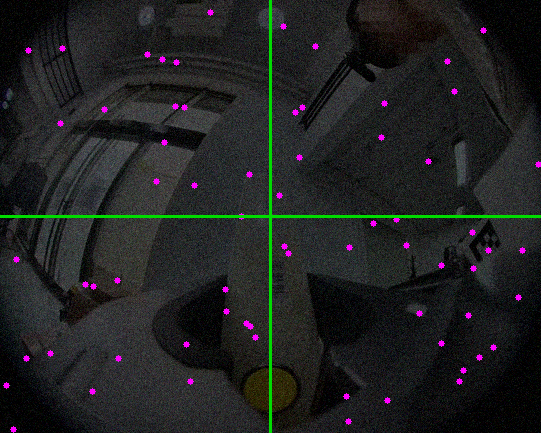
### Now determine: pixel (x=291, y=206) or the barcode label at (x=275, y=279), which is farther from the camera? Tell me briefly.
Pixel (x=291, y=206) is the more distant one.

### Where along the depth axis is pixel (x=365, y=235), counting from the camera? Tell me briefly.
Close to 1.94 m.

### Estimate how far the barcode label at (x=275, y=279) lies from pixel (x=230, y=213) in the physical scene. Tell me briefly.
My estimate is 1.06 m.

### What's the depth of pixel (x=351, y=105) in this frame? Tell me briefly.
0.80 m from the camera.

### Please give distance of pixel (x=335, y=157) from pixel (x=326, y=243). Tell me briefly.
Best guess: 1.25 m.

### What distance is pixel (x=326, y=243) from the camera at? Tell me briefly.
I'd estimate 1.36 m.

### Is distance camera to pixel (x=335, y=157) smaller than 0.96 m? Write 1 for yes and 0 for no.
0

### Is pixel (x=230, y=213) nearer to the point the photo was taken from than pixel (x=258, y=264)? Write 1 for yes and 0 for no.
0

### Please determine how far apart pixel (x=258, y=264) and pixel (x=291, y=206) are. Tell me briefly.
approx 1.30 m

